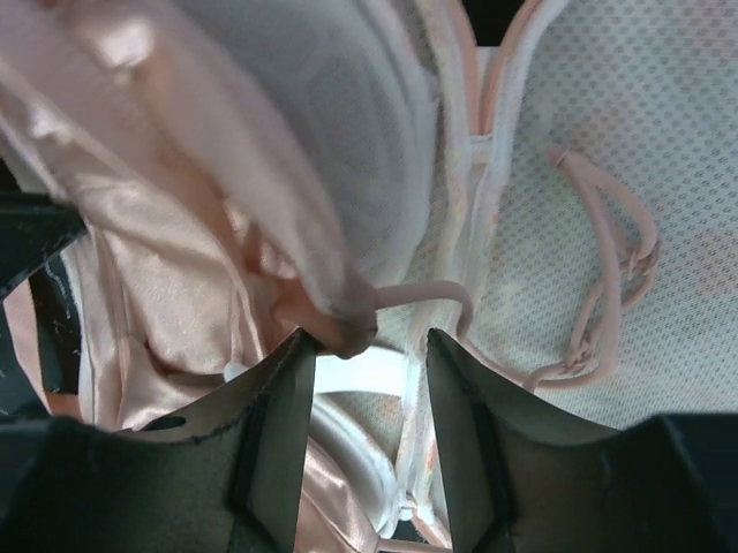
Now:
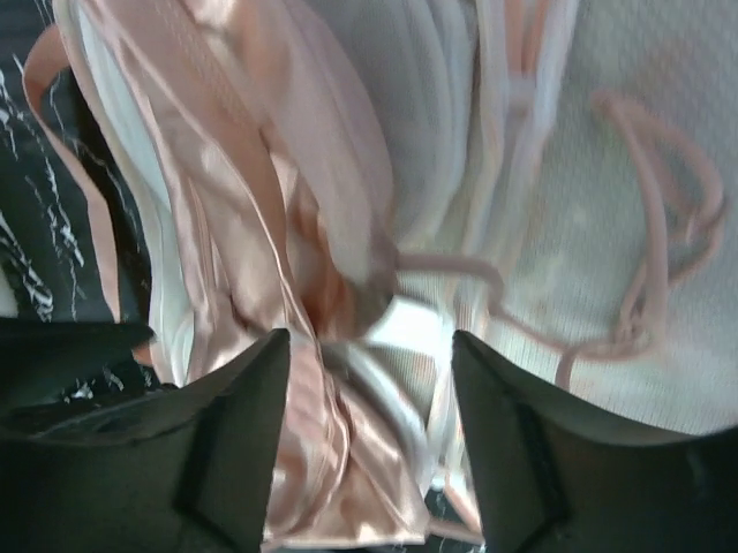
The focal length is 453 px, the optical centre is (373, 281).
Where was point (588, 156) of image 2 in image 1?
[539, 204]
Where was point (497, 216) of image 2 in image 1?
[461, 263]
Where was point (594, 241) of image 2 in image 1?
[546, 280]
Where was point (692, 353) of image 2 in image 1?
[634, 375]
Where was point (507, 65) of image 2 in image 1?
[468, 127]
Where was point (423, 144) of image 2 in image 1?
[388, 197]
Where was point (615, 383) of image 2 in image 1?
[568, 405]
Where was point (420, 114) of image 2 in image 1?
[384, 169]
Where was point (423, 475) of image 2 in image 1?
[393, 511]
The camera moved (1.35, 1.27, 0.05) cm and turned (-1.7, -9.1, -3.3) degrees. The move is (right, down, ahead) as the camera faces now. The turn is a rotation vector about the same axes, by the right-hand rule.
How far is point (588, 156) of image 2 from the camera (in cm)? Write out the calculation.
In image 1: (539, 204)
Lens distortion: small
With the camera's turn undone = (539, 204) rotated by (1.7, 9.1, 3.3) degrees = (633, 196)
Shift in x = 633 − 588 = 45 px
Pixels from centre = 633 − 373 = 260 px
Depth = (focal length × move right − pixels from centre × move ahead) ÷ shift = (453 × 1.35 − 260 × 0.05) ÷ 45 = (611.55 − 13) ÷ 45 = 598.55 ÷ 45 = 13.3 cm
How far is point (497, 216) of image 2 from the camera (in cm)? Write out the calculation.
In image 1: (461, 263)
Lens distortion: small
With the camera's turn undone = (461, 263) rotated by (1.7, 9.1, 3.3) degrees = (540, 256)
Shift in x = 540 − 497 = 43 px
Pixels from centre = 540 − 373 = 167 px
Depth = (focal length × move right − pixels from centre × move ahead) ÷ shift = (453 × 1.35 − 167 × 0.05) ÷ 43 = (611.55 − 8.35) ÷ 43 = 603.2 ÷ 43 = 14.0 cm
